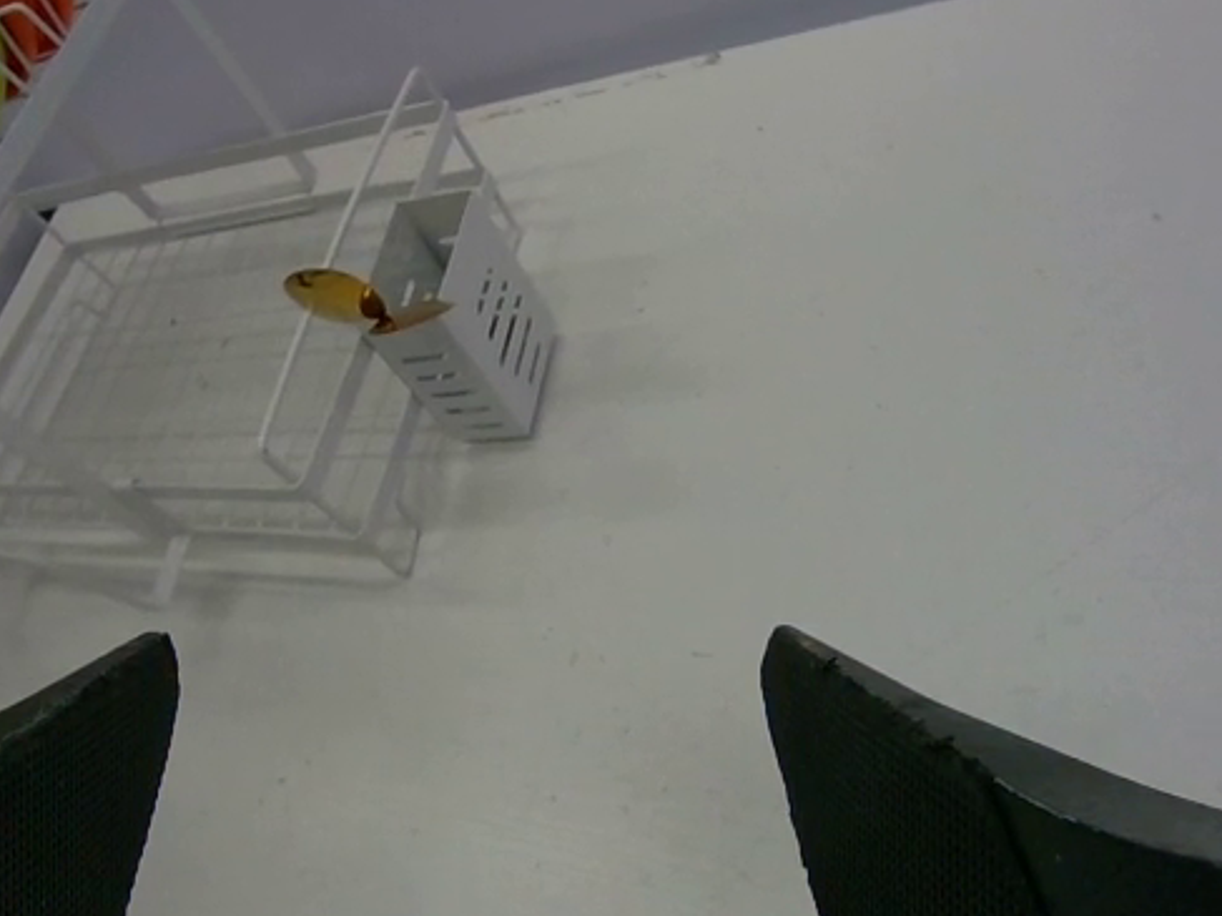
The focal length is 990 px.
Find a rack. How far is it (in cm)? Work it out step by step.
Location: (149, 422)
Endpoints: (23, 566), (212, 26)
Size in the image = sqrt((212 - 23)^2 + (566 - 26)^2) = 572 px
Real size: about 39.5 cm
Distance = focal length * real size / size in the image = 990 * 39.5 / 572 = 68.4 cm
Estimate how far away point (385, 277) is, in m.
0.512
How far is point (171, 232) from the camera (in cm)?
77.1
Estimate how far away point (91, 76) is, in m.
0.831
